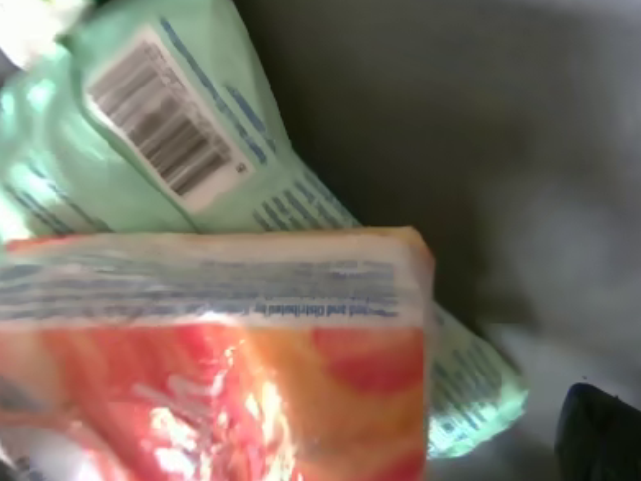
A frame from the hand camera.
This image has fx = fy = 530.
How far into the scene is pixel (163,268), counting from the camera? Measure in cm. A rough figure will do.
Looks like 8 cm.
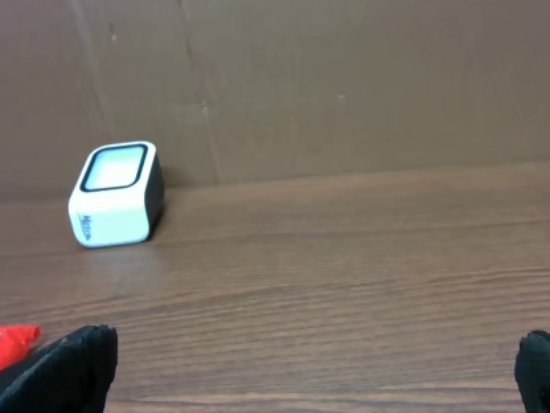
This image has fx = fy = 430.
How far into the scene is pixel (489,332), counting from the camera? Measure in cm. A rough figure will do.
Looks like 32 cm.
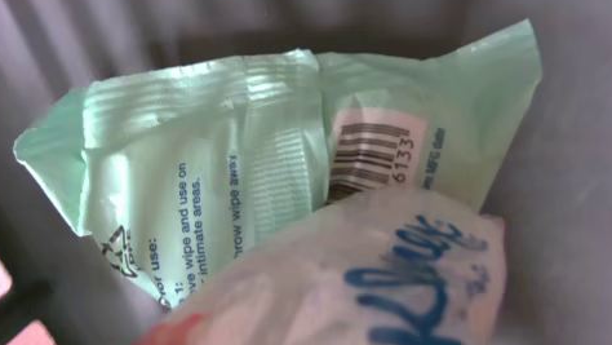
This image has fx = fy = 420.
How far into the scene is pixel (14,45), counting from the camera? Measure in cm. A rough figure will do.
Looks like 9 cm.
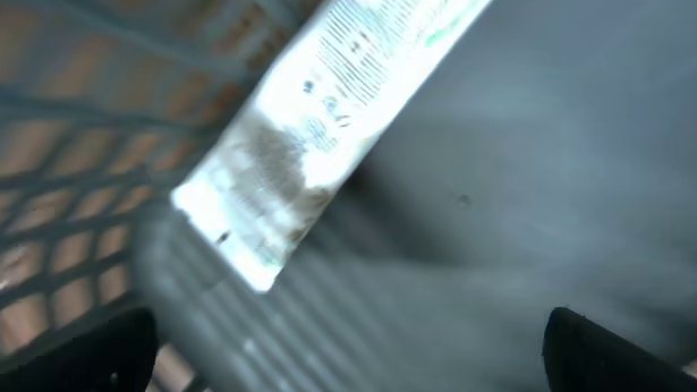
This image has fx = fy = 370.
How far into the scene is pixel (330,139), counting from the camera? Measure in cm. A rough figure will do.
Looks like 16 cm.
